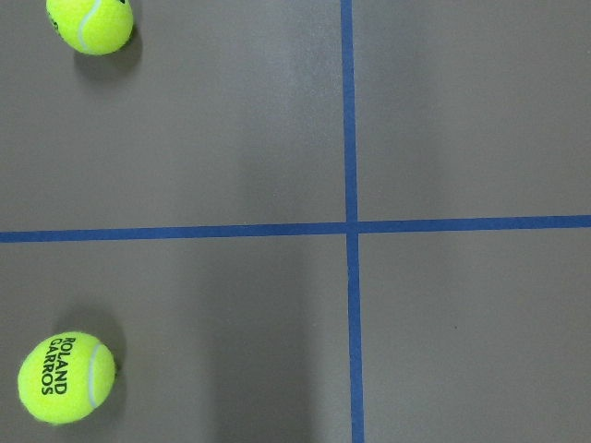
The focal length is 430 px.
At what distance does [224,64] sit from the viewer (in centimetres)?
39.1

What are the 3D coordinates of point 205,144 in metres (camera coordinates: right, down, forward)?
(-0.082, -0.069, 0.387)

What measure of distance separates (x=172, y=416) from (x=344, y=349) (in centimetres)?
16.0

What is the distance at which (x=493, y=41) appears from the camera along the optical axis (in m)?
0.370

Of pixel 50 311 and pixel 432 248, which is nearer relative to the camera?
pixel 432 248

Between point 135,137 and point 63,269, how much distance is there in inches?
5.44

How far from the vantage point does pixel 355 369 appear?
0.356 metres

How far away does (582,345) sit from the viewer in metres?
0.341

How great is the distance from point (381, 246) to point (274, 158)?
0.399 feet

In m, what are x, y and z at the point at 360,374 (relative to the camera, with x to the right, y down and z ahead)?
(0.054, 0.129, 0.355)

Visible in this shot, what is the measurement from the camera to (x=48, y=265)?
390 mm

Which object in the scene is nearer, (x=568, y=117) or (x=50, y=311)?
(x=568, y=117)

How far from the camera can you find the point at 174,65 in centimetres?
39.6

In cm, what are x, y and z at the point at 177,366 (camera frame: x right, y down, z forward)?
(-10.2, 12.8, 37.0)

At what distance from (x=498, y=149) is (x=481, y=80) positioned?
0.202ft

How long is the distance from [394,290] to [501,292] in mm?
87

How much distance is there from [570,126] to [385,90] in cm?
15.7

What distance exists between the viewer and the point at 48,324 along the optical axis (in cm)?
38.5

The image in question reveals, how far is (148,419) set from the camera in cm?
36.8

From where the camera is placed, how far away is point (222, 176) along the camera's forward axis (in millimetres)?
382
